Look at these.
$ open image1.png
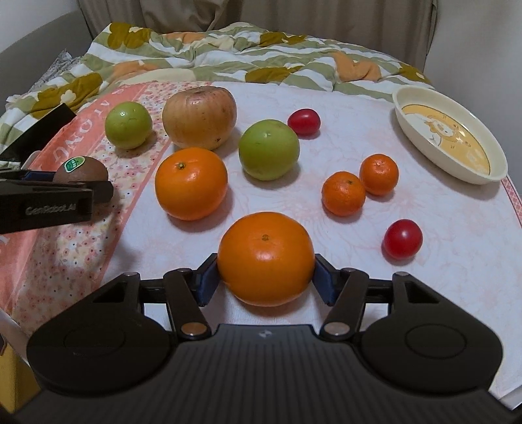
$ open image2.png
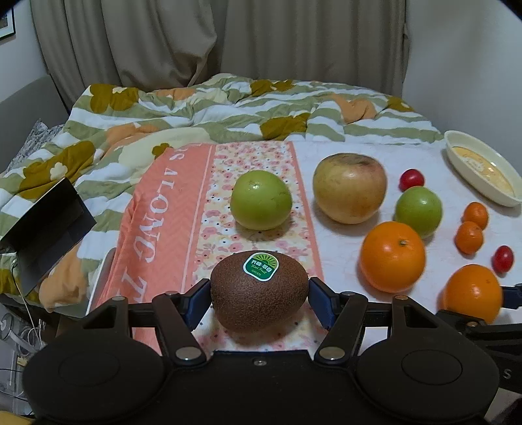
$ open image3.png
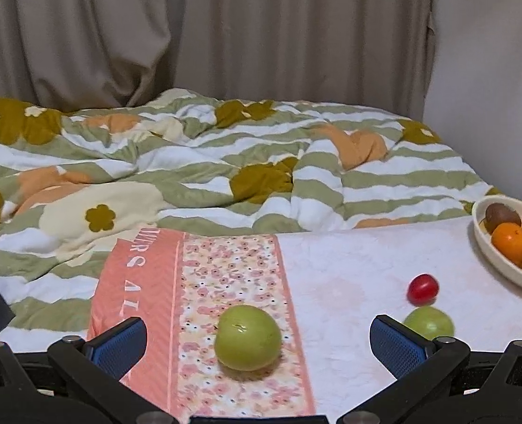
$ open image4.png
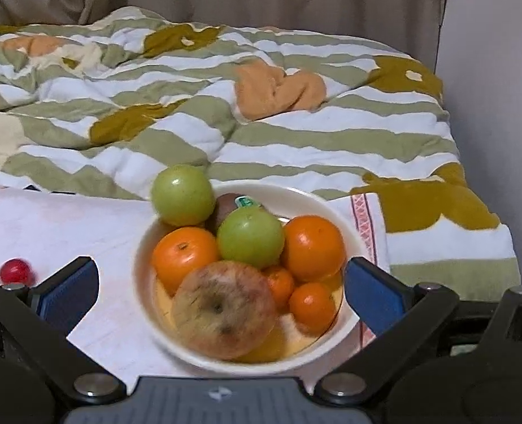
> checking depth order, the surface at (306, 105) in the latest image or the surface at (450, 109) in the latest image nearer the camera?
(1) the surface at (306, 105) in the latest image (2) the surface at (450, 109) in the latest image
(1) the surface at (306, 105) in the latest image
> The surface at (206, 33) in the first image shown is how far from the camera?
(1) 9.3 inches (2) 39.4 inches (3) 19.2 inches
(2) 39.4 inches
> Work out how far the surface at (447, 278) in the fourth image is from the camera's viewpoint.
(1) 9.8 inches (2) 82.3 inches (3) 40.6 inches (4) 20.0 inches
(4) 20.0 inches
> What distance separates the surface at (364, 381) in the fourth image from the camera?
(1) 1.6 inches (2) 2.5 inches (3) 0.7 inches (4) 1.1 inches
(2) 2.5 inches
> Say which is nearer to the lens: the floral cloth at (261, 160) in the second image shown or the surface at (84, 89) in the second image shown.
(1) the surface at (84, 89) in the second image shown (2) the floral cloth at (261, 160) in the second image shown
(2) the floral cloth at (261, 160) in the second image shown
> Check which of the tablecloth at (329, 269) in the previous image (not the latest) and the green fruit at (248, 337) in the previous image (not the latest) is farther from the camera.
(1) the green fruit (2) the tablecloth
(2) the tablecloth
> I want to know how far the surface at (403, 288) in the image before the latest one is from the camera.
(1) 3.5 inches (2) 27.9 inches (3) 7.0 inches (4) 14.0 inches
(4) 14.0 inches
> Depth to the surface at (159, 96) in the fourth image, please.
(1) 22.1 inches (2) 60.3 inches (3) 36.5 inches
(3) 36.5 inches
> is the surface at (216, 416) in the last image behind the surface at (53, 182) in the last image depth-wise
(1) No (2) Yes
(1) No
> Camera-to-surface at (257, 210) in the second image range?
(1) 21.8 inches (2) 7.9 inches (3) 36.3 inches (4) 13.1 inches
(2) 7.9 inches
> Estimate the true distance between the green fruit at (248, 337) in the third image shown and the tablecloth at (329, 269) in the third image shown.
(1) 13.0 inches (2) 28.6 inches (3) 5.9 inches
(3) 5.9 inches
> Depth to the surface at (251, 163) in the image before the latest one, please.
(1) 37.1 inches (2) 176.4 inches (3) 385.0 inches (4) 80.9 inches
(1) 37.1 inches
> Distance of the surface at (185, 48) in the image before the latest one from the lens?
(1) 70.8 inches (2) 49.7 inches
(2) 49.7 inches
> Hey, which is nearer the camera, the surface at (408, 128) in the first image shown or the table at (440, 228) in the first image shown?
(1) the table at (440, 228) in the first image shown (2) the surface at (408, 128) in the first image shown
(1) the table at (440, 228) in the first image shown
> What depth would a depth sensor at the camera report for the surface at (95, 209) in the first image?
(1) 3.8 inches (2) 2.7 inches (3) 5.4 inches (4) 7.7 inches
(4) 7.7 inches
